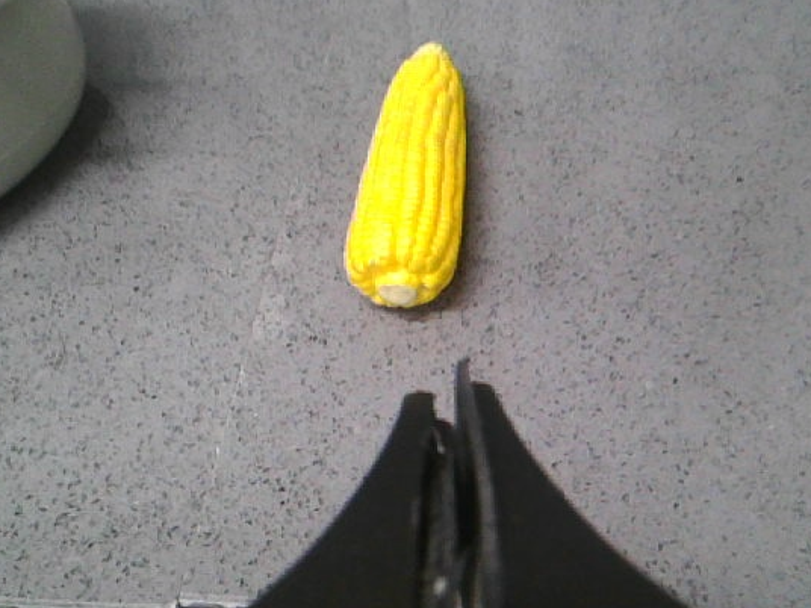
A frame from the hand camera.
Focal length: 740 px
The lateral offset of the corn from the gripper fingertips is 0.02 m left.
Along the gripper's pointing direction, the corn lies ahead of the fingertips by 0.21 m.
